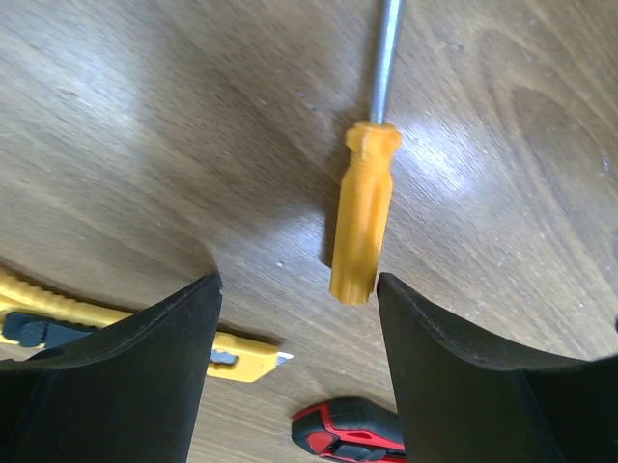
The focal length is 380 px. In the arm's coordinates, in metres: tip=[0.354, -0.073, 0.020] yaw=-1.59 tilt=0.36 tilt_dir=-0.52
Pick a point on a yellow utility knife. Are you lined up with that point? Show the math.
Yellow utility knife: pixel (245, 356)
Where the gripper would land: (292, 272)
Gap right in the picture ~ -0.023 m
Gap up in the picture ~ -0.037 m
Picture right, in the arm's axes = (cos(yaw), sin(yaw)) = (cos(-1.59), sin(-1.59)) = (-0.019, -1.000)
Picture up, in the arm's axes = (-sin(yaw), cos(yaw)) = (1.000, -0.019)
Move = gap right * picture right + gap up * picture up = -0.023 * (-0.019, -1.000) + (-0.037) * (1.000, -0.019) = (-0.037, 0.024) m
Target = tip + move = (0.354, -0.073) + (-0.037, 0.024) = (0.317, -0.049) m
Distance to move = sqrt((-0.037)**2 + 0.024**2) = 0.044 m
Lined up (within 0.02 m)? 0.044 >= 0.02, so no
